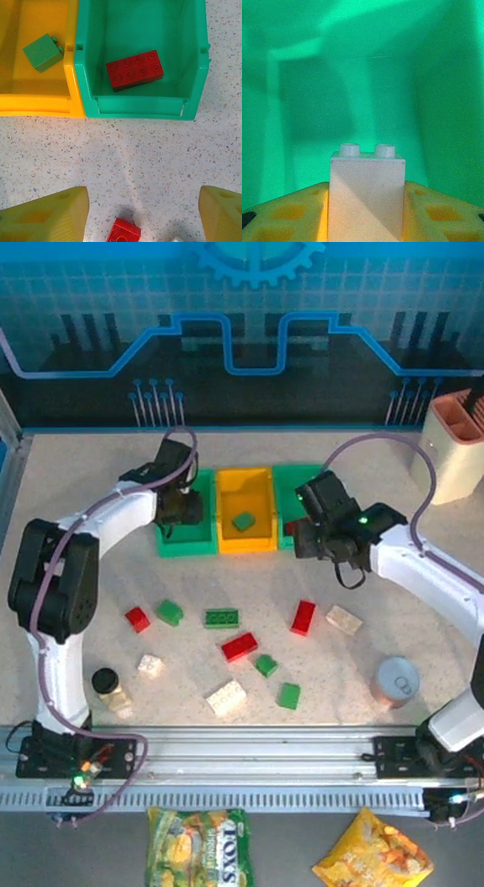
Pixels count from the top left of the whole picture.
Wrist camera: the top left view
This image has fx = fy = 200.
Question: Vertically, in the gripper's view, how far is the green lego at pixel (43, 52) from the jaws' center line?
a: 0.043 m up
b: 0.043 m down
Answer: a

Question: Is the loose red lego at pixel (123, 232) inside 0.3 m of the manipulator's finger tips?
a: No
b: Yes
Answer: b

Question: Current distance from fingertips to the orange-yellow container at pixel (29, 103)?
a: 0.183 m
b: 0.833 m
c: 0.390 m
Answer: a

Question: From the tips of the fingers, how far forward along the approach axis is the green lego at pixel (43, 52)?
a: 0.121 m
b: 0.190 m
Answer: b

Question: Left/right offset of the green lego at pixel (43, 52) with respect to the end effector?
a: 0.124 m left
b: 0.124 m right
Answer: a

